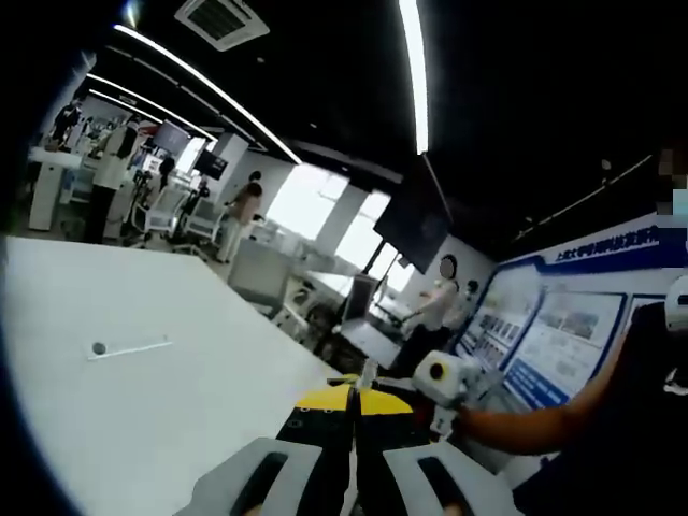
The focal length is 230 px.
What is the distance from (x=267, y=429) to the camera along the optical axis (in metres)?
0.395

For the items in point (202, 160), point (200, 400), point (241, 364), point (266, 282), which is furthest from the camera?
point (202, 160)

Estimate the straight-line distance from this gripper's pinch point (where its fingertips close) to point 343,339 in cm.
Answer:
77.8

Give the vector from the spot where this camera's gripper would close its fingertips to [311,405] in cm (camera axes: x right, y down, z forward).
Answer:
(-1.7, 0.3, -3.8)

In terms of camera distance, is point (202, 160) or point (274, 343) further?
point (202, 160)

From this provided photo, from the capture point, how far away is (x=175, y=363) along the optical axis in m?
0.387

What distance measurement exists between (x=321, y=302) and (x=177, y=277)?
1706mm

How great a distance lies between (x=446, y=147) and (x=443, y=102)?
2.588 feet

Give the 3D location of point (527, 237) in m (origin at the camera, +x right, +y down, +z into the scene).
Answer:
(2.840, -0.733, 2.942)

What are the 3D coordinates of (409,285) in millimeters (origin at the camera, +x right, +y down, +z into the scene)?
(1068, 86, 4512)

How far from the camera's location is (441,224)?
105.5 cm

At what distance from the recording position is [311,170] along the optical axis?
16.932 feet

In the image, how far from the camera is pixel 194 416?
30.4 centimetres

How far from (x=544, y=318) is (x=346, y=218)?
427.2 cm

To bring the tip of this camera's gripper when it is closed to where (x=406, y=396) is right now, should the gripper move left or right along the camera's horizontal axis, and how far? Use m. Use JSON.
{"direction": "right", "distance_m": 0.077}

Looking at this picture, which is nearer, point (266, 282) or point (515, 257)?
point (266, 282)

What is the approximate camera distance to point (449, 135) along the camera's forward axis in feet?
7.054

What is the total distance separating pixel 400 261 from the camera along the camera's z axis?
5.945 ft

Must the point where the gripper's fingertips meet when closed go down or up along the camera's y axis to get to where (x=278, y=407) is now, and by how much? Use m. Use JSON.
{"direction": "down", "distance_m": 0.266}

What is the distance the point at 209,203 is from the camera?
7.910ft

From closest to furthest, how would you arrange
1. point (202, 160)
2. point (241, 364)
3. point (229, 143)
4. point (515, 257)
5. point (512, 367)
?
point (241, 364)
point (512, 367)
point (202, 160)
point (515, 257)
point (229, 143)

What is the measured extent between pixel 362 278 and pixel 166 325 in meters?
0.777

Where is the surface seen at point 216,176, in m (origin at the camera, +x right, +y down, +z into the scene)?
(-2.180, -1.633, 2.799)

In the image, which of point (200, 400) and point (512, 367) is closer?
point (200, 400)

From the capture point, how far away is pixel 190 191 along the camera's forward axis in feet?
8.211

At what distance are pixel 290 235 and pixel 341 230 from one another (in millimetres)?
1191

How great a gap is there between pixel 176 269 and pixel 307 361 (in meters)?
0.690
